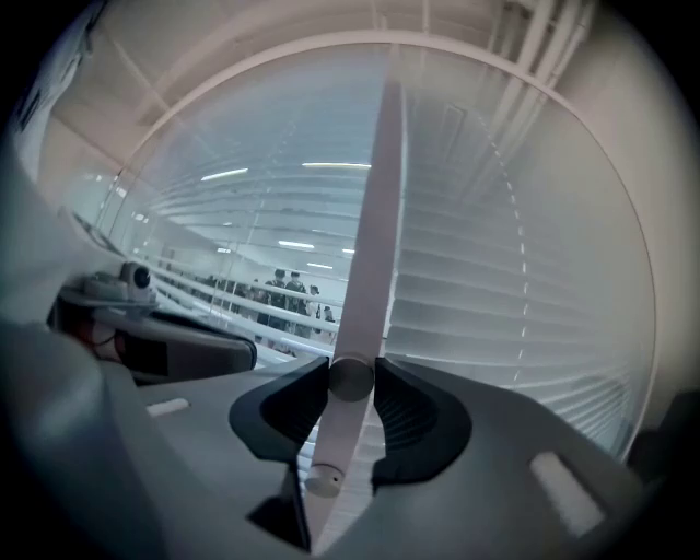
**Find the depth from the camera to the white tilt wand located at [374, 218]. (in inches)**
Roughly 5.1 in from the viewpoint.

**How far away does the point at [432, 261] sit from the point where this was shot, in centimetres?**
It's roughly 14.3 cm from the lens.

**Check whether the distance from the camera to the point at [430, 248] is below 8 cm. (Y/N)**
N

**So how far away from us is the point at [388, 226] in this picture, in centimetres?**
It's about 12.8 cm away.

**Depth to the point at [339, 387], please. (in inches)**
4.1 in.

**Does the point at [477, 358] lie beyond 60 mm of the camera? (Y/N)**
Y

